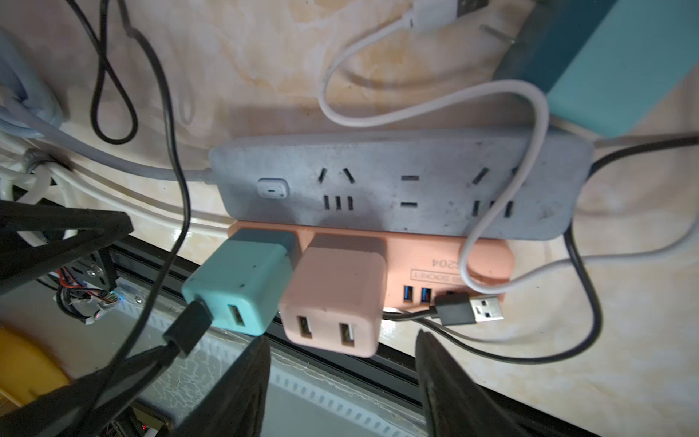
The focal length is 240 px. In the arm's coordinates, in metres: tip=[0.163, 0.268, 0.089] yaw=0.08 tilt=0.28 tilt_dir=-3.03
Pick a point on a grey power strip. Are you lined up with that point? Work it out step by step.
Grey power strip: at (397, 189)
Going straight down, the gripper lands at: (347, 338)
Error right in the image ≈ 0.011 m
Error up in the image ≈ 0.044 m
Image right, in the arm's axes = (cos(yaw), sin(yaw)) = (cos(0.08), sin(0.08)) = (0.997, 0.080)
Image up, in the arm's axes = (-sin(yaw), cos(yaw)) = (-0.080, 0.997)
Move = error right × image right + error up × image up = 0.011 × (0.997, 0.080) + 0.044 × (-0.080, 0.997) = (0.007, 0.045) m
Target = tip + move = (0.163, 0.268) + (0.007, 0.045) = (0.170, 0.313) m
Length of the move = √(0.007² + 0.045²) = 0.046 m
Lined up (within 0.02 m)? 0.046 ≥ 0.02, so no
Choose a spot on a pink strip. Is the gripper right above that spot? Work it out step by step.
Pink strip: at (435, 262)
Going straight down, the gripper lands at: (347, 338)
Error right in the image ≈ 0.034 m
Error up in the image ≈ 0.009 m
Image right, in the arm's axes = (cos(yaw), sin(yaw)) = (cos(0.08), sin(0.08)) = (0.997, 0.080)
Image up, in the arm's axes = (-sin(yaw), cos(yaw)) = (-0.080, 0.997)
Move = error right × image right + error up × image up = 0.034 × (0.997, 0.080) + 0.009 × (-0.080, 0.997) = (0.033, 0.012) m
Target = tip + move = (0.163, 0.268) + (0.033, 0.012) = (0.196, 0.280) m
Length of the move = √(0.033² + 0.012²) = 0.035 m
Lined up (within 0.02 m)? 0.035 ≥ 0.02, so no
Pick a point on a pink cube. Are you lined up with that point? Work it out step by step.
Pink cube: at (332, 299)
Going straight down, the gripper lands at: (347, 338)
Error right in the image ≈ -0.008 m
Error up in the image ≈ 0.014 m
Image right, in the arm's axes = (cos(yaw), sin(yaw)) = (cos(0.08), sin(0.08)) = (0.997, 0.080)
Image up, in the arm's axes = (-sin(yaw), cos(yaw)) = (-0.080, 0.997)
Move = error right × image right + error up × image up = -0.008 × (0.997, 0.080) + 0.014 × (-0.080, 0.997) = (-0.009, 0.013) m
Target = tip + move = (0.163, 0.268) + (-0.009, 0.013) = (0.154, 0.281) m
Length of the move = √((-0.009)² + 0.013²) = 0.016 m
Lined up (within 0.02 m)? 0.016 < 0.02, so yes
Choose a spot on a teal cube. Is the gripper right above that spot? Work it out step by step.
Teal cube: at (241, 288)
Going straight down, the gripper lands at: (347, 338)
Error right in the image ≈ -0.049 m
Error up in the image ≈ 0.011 m
Image right, in the arm's axes = (cos(yaw), sin(yaw)) = (cos(0.08), sin(0.08)) = (0.997, 0.080)
Image up, in the arm's axes = (-sin(yaw), cos(yaw)) = (-0.080, 0.997)
Move = error right × image right + error up × image up = -0.049 × (0.997, 0.080) + 0.011 × (-0.080, 0.997) = (-0.050, 0.007) m
Target = tip + move = (0.163, 0.268) + (-0.050, 0.007) = (0.113, 0.275) m
Length of the move = √((-0.050)² + 0.007²) = 0.050 m
Lined up (within 0.02 m)? 0.050 ≥ 0.02, so no
